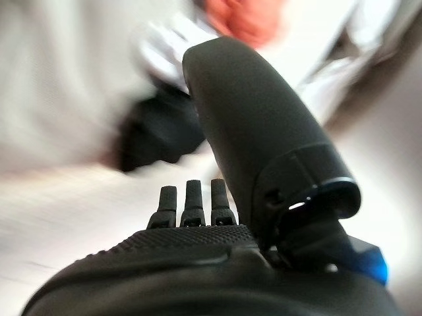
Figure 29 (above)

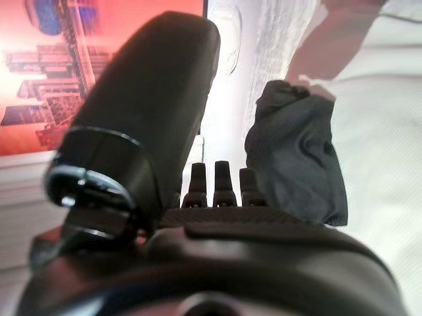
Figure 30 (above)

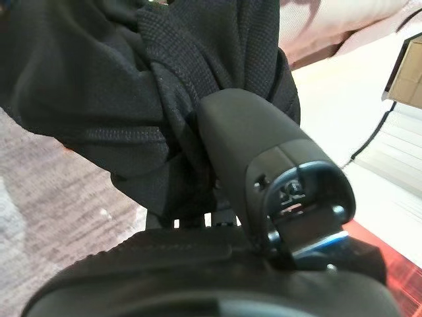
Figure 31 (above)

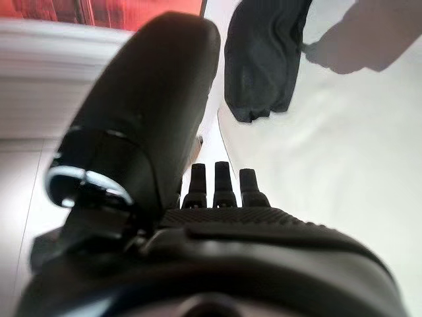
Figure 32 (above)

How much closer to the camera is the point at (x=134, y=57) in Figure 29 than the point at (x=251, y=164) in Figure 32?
0.194 meters

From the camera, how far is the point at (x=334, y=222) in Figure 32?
0.346 meters

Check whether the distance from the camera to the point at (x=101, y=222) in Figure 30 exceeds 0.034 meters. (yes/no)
yes

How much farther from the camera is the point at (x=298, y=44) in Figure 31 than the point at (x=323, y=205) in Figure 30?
0.254 meters

